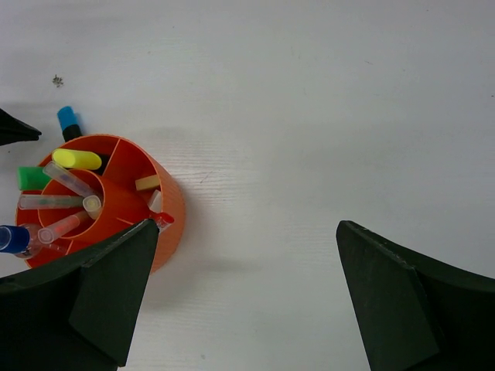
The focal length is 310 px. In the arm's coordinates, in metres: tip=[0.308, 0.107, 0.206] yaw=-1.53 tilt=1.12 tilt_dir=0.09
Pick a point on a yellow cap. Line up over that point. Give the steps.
Yellow cap: pixel (71, 158)
Spot straight below the gripper: (265, 250)
Offset right in the image ≈ -0.158 m
Offset up in the image ≈ 0.071 m
Image right, in the arm's axes = (cos(yaw), sin(yaw)) = (cos(-1.53), sin(-1.53)) = (0.041, -0.999)
Image up, in the arm's axes = (-sin(yaw), cos(yaw)) = (0.999, 0.041)
Move = offset right * image right + offset up * image up = -0.158 * (0.041, -0.999) + 0.071 * (0.999, 0.041) = (0.064, 0.161) m
New position = tip + move = (0.308, 0.107) + (0.064, 0.161) = (0.372, 0.268) m
Distance to move = sqrt(0.064^2 + 0.161^2) = 0.173 m
Lined up before the move (within 0.02 m)? 0.173 >= 0.02, so no
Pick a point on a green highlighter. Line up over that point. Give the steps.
Green highlighter: pixel (32, 178)
Spot straight below the gripper: (265, 250)
Offset right in the image ≈ -0.215 m
Offset up in the image ≈ 0.062 m
Image right, in the arm's axes = (cos(yaw), sin(yaw)) = (cos(-1.53), sin(-1.53)) = (0.041, -0.999)
Image up, in the arm's axes = (-sin(yaw), cos(yaw)) = (0.999, 0.041)
Move = offset right * image right + offset up * image up = -0.215 * (0.041, -0.999) + 0.062 * (0.999, 0.041) = (0.053, 0.217) m
New position = tip + move = (0.308, 0.107) + (0.053, 0.217) = (0.361, 0.324) m
Distance to move = sqrt(0.053^2 + 0.217^2) = 0.223 m
Lined up before the move (within 0.02 m)? 0.223 >= 0.02, so no
